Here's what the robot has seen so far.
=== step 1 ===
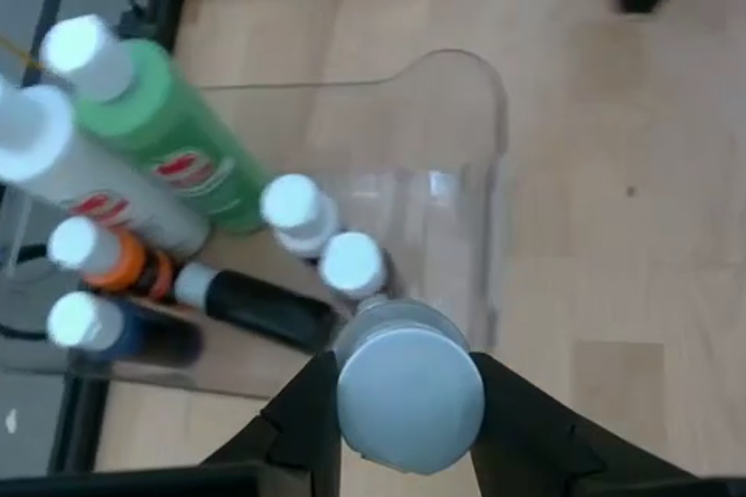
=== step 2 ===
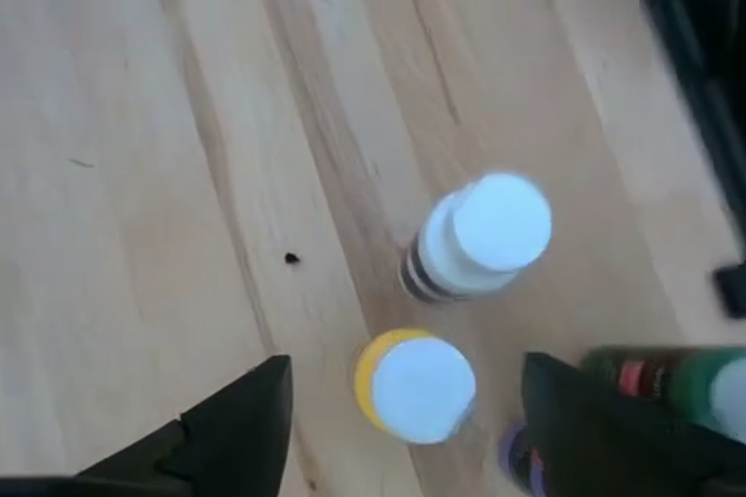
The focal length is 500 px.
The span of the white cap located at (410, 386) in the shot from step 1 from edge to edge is 26 mm.
